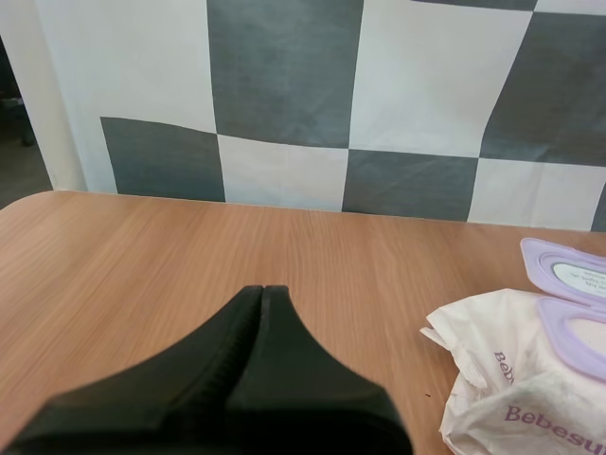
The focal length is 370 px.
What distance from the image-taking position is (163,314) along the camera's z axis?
298 mm

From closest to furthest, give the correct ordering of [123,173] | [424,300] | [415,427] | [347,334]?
[415,427] → [347,334] → [424,300] → [123,173]

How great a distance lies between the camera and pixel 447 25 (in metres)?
0.355

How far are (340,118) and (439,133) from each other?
11.5cm

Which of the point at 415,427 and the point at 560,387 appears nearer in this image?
the point at 560,387

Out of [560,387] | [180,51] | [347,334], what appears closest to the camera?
[560,387]

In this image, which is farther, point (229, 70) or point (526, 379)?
point (229, 70)

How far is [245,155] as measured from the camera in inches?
17.35

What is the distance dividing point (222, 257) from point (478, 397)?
0.250 metres

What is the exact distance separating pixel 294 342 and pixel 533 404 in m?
0.163

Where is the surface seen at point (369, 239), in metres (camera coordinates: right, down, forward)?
(0.067, 0.014, 0.411)

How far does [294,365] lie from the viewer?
71 millimetres

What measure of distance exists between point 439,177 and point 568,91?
0.501 ft

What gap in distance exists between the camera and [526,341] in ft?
0.664

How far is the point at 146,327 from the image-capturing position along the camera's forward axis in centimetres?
28.6

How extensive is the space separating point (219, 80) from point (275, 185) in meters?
0.135

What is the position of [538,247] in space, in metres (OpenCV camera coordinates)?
(0.179, 0.017, 0.285)

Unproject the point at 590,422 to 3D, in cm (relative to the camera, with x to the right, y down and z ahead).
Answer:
(13.0, 9.1, 16.9)

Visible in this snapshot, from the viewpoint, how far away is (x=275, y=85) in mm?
399

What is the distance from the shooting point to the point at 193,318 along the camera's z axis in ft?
0.975

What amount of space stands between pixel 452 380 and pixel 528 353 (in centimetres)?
7.8

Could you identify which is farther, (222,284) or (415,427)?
(222,284)

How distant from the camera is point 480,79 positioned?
0.381m
